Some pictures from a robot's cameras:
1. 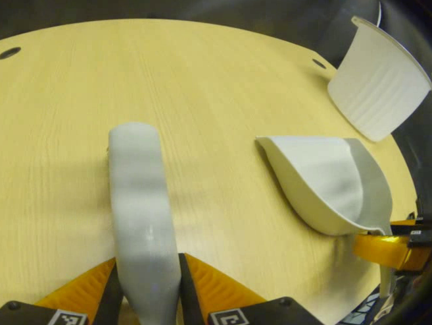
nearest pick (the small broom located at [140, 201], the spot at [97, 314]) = spot at [97, 314]
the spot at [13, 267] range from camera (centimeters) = 9
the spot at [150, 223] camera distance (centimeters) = 12
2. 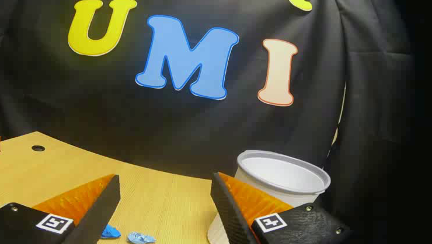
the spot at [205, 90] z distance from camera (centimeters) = 55
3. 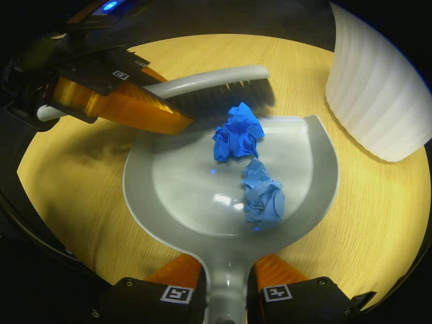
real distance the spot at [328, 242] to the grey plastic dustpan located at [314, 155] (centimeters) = 10
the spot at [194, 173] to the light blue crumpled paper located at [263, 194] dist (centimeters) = 7
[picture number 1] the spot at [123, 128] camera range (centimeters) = 15
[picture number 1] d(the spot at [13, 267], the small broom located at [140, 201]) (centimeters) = 14
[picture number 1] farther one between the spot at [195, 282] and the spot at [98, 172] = spot at [98, 172]
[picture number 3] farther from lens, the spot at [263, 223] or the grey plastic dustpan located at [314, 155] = grey plastic dustpan located at [314, 155]
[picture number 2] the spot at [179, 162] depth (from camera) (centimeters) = 58
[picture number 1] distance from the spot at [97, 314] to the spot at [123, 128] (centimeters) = 14
